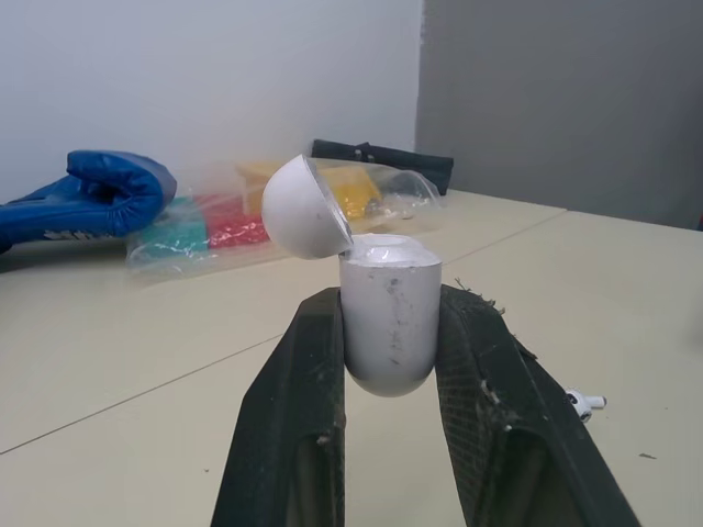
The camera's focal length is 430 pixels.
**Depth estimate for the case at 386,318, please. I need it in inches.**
3.1 inches

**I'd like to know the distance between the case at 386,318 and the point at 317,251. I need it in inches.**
0.7 inches

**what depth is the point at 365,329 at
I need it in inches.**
3.2 inches

